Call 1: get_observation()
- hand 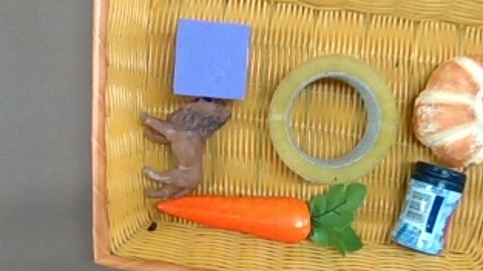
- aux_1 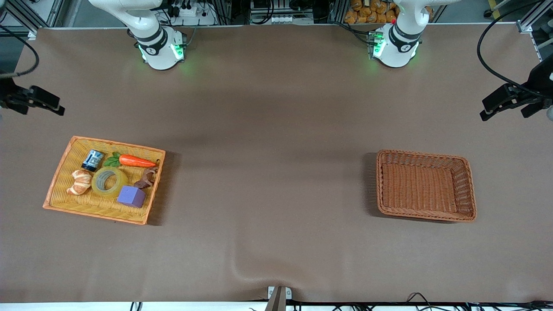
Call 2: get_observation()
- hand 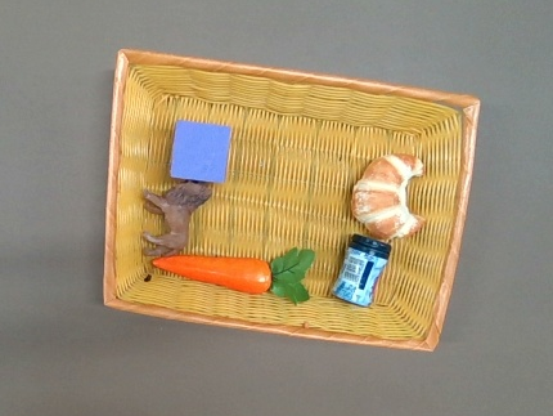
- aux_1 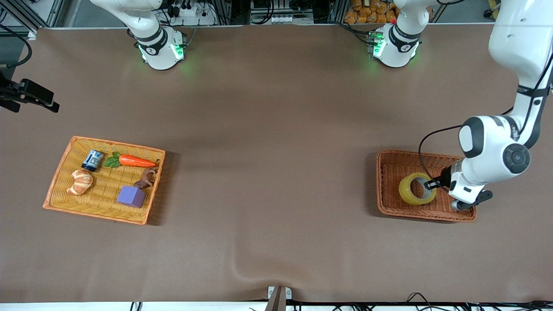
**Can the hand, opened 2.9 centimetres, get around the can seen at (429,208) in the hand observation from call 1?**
No.

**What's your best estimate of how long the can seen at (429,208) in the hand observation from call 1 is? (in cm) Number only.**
7.9

